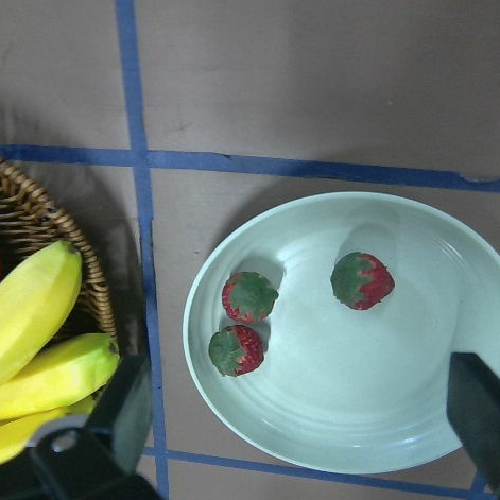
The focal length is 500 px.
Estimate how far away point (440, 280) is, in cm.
28.2
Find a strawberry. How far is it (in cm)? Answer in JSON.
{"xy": [236, 346], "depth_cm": 29.3}
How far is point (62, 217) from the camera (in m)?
0.258
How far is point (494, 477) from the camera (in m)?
0.114
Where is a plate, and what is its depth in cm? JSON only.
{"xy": [344, 396], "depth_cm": 32.7}
